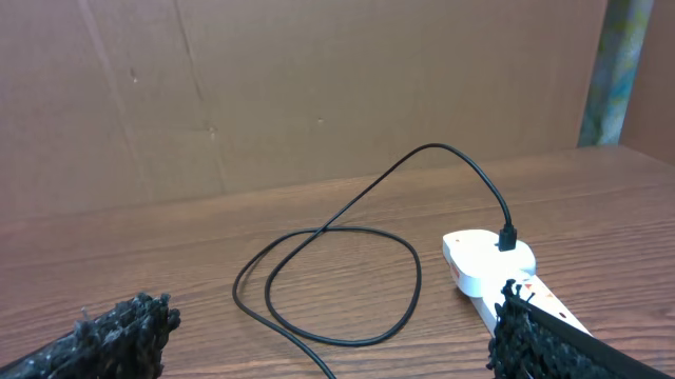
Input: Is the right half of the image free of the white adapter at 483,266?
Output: no
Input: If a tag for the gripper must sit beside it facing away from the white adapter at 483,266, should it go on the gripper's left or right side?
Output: left
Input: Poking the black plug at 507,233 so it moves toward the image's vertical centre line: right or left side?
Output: right
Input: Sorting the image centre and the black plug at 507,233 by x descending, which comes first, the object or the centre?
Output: the object
